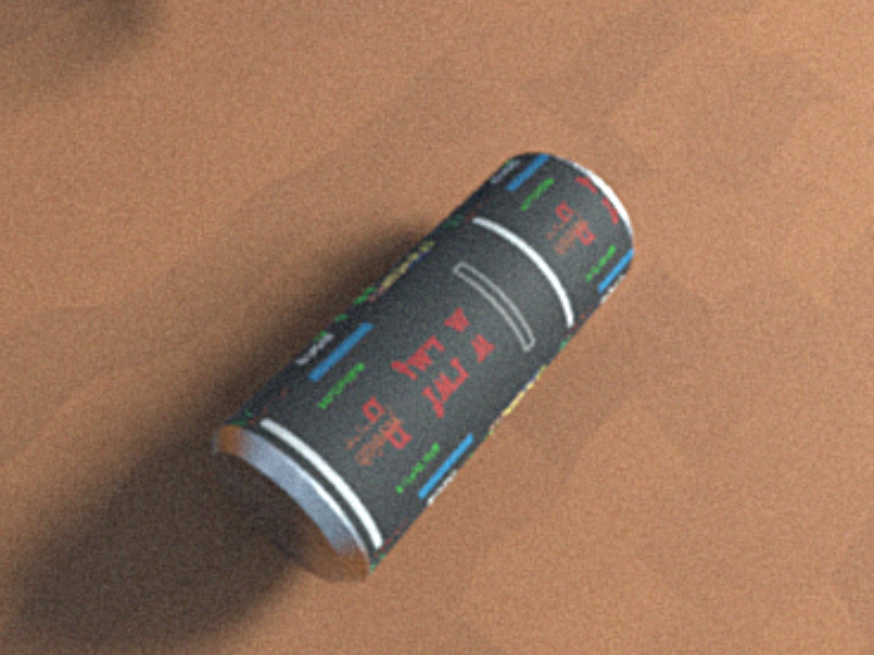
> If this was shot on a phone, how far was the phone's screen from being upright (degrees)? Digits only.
62
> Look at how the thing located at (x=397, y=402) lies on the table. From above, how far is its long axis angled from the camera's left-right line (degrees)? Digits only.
50
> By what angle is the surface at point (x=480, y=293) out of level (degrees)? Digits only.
4
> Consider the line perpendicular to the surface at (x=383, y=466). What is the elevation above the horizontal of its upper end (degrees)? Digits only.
66
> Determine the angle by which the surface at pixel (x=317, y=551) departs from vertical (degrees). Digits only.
0
